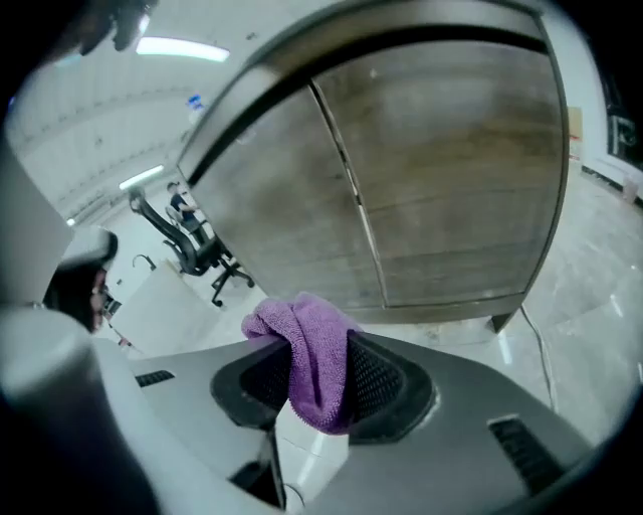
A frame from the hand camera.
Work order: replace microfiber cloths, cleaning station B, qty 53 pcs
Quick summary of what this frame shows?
A gripper holds a purple cloth in front of a big two-door metal-framed cabinet, with an office chair and a person in the background of a bright room.
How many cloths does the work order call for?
53 pcs
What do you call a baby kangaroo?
A baby kangaroo is called a joey.
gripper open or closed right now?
It's closed on a piece of cloth.
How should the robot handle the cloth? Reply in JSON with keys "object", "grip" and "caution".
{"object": "purple cloth", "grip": "pinch a thick fold firmly between both fingers", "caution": "keep loose ends from snagging on edges"}
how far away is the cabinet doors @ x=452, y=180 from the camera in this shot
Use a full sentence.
The depth of the cabinet doors @ x=452, y=180 is 15.5 centimeters.
